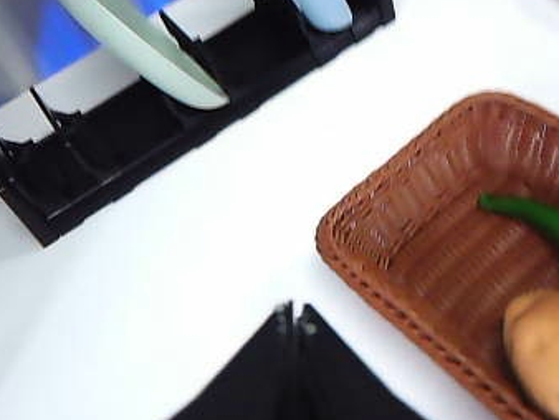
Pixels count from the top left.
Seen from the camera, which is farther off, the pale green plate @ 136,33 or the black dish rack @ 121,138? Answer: Looks like the black dish rack.
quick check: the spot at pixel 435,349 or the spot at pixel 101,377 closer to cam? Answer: The spot at pixel 435,349 is nearer the lens.
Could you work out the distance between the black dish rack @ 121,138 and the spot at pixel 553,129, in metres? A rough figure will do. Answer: About 0.39 m apart.
